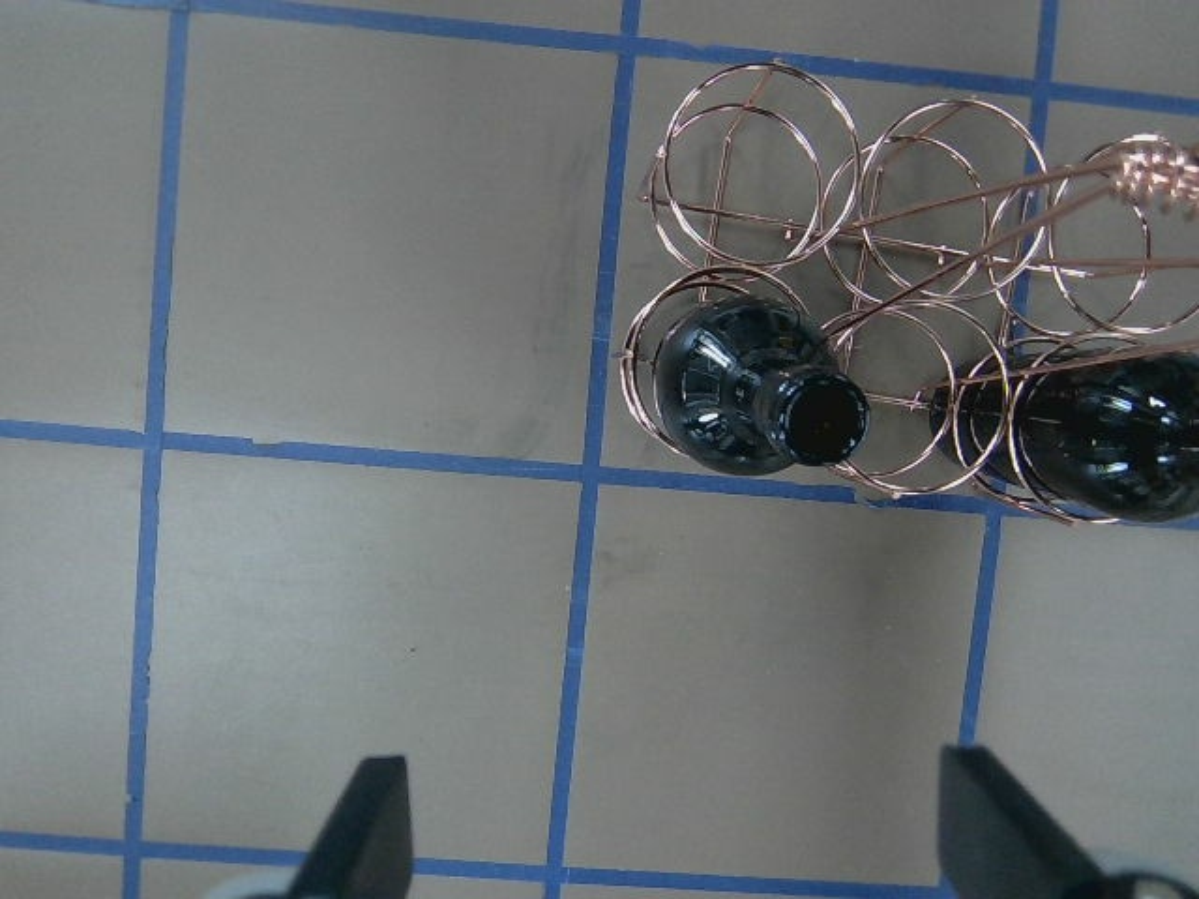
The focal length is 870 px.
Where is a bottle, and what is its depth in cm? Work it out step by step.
Location: (722, 356)
Edge pixels: (746, 296), (772, 470)
Span in pixels = sqrt((772 - 746)**2 + (470 - 296)**2) = 176 px
Physical span ~ 6.8 cm
Depth = focal length * physical span / span in pixels = 870 * 6.8 / 176 = 33.6 cm
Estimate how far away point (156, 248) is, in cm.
46.9
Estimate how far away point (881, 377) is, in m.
0.491
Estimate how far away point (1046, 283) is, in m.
0.495
